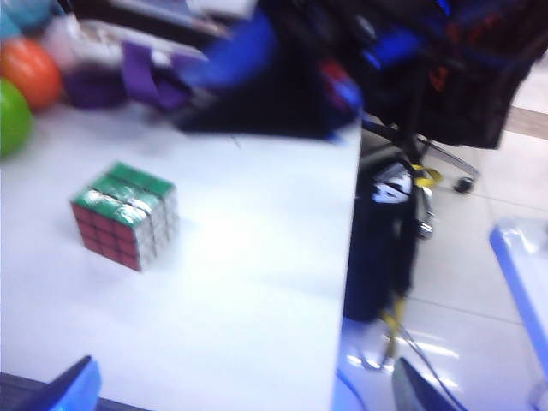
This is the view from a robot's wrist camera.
### Which lies at a shorter distance from the camera: the spot at pixel (89, 116) or the spot at pixel (80, 223)? Use a full sentence.
Of the two, the spot at pixel (89, 116) and the spot at pixel (80, 223), the one nearest the camera is the spot at pixel (80, 223).

### Estimate the camera's range to the spot at pixel (117, 75). Use a full sentence.
In camera coordinates, the spot at pixel (117, 75) has a depth of 0.448 meters.

### Q: distance between the spot at pixel (80, 223) and the spot at pixel (195, 371)? Reply in plain English.
Straight-line distance, the spot at pixel (80, 223) to the spot at pixel (195, 371): 0.148 meters.

### Check which of the spot at pixel (54, 367) and the spot at pixel (442, 42) is farther from the camera. Use a full sentence.
Comparing the spot at pixel (442, 42) and the spot at pixel (54, 367), the more distant object is the spot at pixel (54, 367).

### Distance between the spot at pixel (393, 298) and the spot at pixel (442, 42) please
Use a full sentence.
The distance of the spot at pixel (393, 298) from the spot at pixel (442, 42) is about 1.166 meters.

### Work out how far the spot at pixel (117, 75) is from the spot at pixel (89, 116). Use a full sentence.
As the crow flies, the spot at pixel (117, 75) to the spot at pixel (89, 116) is 0.061 meters.

### Where along the depth axis is the spot at pixel (195, 371), counting from the camera? Use a full sentence.
Looking through the camera, the spot at pixel (195, 371) is about 0.278 meters away.

### Find the depth of the spot at pixel (393, 298). Use a full sentence.
The photo places the spot at pixel (393, 298) at a depth of 1.284 meters.

